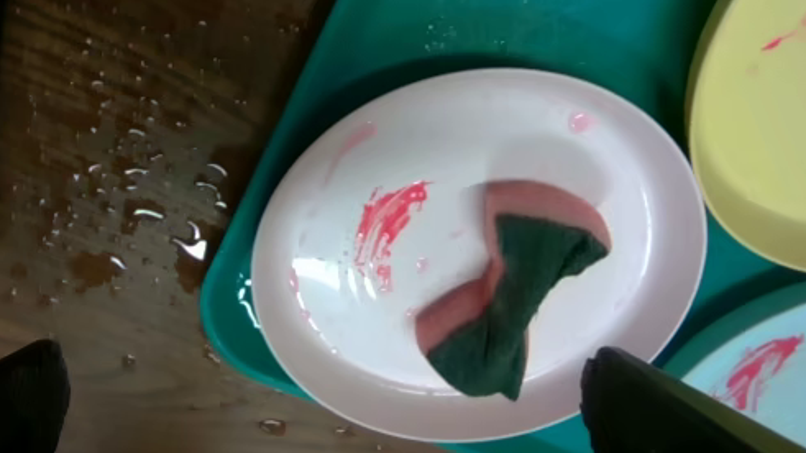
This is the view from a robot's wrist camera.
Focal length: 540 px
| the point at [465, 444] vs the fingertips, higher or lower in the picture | lower |
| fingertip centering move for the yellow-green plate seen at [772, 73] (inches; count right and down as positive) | 6.6, -0.9 |
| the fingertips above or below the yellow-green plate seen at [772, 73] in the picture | below |
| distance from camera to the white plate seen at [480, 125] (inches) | 8.4 |
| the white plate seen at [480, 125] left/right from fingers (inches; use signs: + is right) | 2.4 |
